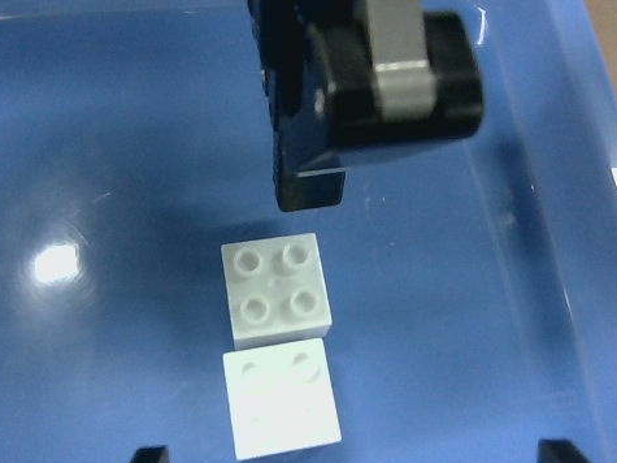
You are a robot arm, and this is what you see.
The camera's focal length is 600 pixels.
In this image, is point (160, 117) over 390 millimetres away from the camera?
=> No.
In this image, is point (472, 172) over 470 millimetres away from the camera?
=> No.
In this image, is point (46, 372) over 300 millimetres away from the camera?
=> No.
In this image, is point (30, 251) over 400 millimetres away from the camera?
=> No.
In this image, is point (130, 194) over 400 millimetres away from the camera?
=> No.
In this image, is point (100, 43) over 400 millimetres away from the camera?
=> No.
